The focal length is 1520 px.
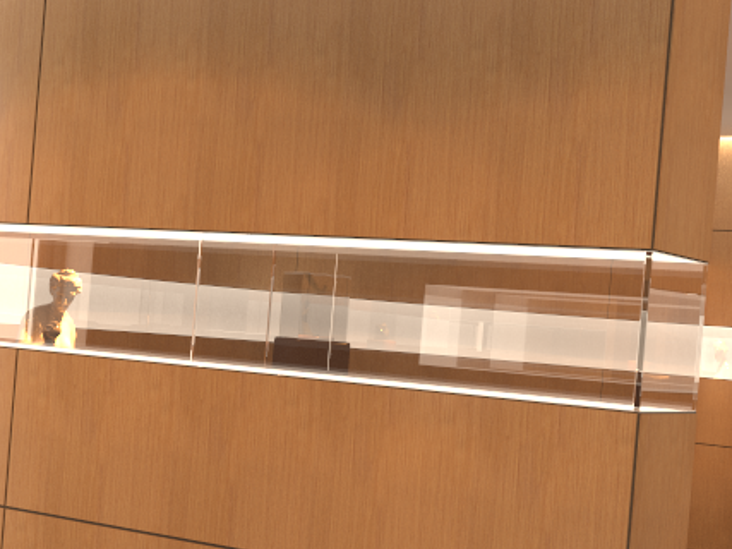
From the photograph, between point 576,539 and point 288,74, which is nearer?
point 576,539

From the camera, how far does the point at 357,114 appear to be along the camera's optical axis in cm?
427

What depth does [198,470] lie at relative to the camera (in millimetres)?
4478

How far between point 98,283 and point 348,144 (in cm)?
100

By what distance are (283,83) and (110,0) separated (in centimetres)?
75

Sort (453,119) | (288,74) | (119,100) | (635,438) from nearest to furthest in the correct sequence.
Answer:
(635,438), (453,119), (288,74), (119,100)

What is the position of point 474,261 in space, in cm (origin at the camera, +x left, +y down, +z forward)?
(-29, -3, 404)

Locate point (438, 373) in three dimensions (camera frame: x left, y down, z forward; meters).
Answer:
(-0.19, 0.27, 4.08)

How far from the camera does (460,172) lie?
13.4 feet

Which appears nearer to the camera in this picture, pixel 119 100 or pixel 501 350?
pixel 501 350

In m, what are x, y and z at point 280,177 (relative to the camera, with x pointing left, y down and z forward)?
(0.25, -0.28, 4.40)

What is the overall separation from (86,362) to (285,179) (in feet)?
3.02

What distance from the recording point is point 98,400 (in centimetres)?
471

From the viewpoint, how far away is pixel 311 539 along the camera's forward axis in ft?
13.9

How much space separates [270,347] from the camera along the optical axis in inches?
172

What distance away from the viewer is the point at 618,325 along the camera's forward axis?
3.81 meters

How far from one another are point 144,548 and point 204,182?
1116mm

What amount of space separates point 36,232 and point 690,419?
85.6 inches

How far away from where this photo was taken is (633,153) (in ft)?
12.5

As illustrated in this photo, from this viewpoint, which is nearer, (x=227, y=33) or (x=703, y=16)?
(x=703, y=16)

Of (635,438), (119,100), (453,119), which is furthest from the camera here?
(119,100)

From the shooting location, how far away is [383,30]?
4.25 m

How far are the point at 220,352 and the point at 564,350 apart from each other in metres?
1.11
